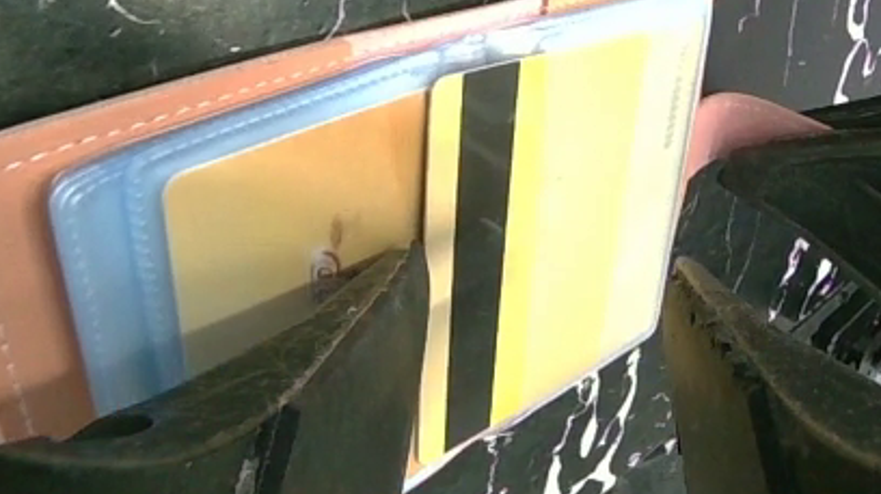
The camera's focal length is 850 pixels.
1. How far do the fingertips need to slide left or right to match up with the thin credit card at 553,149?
right 0.1 inches
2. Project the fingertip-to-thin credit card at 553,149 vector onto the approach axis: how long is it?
1.1 inches
